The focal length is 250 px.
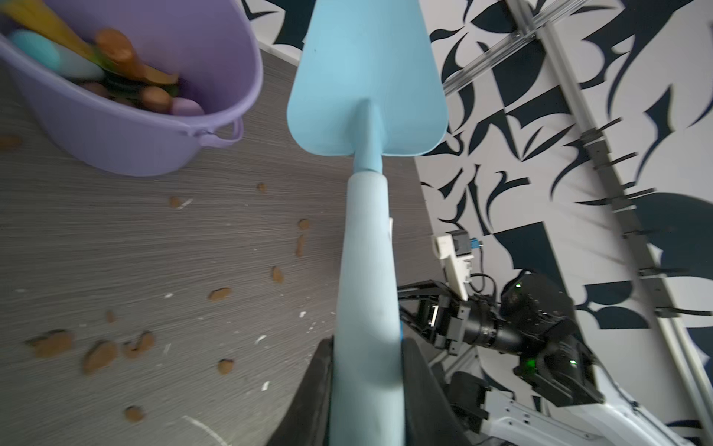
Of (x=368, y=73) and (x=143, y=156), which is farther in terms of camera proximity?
(x=143, y=156)

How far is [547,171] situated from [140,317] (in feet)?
2.821

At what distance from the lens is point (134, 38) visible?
0.310m

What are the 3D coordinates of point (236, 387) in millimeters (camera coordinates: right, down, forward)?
(-171, 217, 334)

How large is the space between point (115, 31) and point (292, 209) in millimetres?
295

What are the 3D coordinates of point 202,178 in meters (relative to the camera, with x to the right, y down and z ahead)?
(-0.242, -0.052, 0.373)

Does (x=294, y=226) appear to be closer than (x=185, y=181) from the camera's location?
No

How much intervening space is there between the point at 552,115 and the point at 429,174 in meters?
0.363

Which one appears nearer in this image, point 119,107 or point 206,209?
point 119,107

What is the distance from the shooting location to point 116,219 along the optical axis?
295 millimetres

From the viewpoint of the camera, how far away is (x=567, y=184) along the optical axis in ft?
2.064

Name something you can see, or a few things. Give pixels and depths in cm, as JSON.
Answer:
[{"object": "soil", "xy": [101, 355], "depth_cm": 26.0}]

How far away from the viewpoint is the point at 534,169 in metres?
0.678

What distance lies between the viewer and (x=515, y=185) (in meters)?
0.707

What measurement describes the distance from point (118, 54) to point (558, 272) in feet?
2.940

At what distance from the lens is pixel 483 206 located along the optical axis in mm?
764

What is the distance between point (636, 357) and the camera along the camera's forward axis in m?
0.554

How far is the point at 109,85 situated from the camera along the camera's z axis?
0.883 feet
